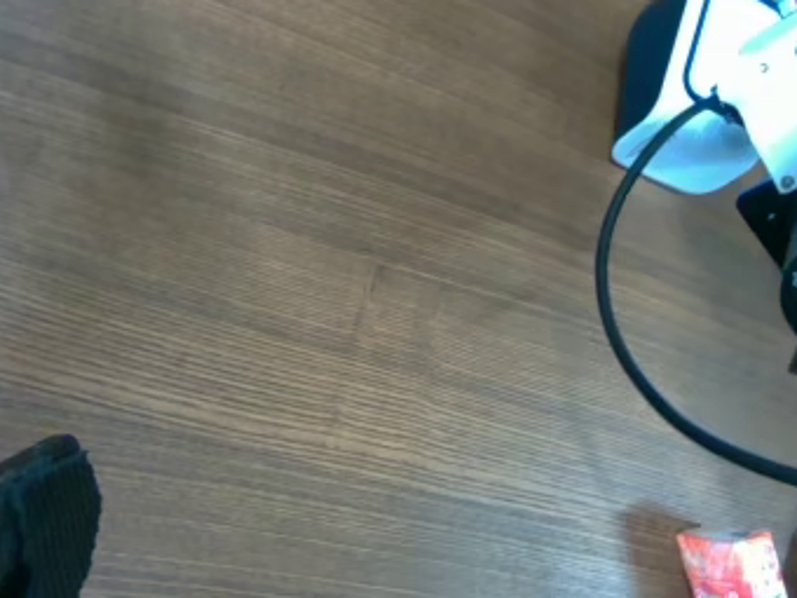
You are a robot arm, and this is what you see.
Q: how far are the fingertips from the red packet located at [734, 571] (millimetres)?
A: 369
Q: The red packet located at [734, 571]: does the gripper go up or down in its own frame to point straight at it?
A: down
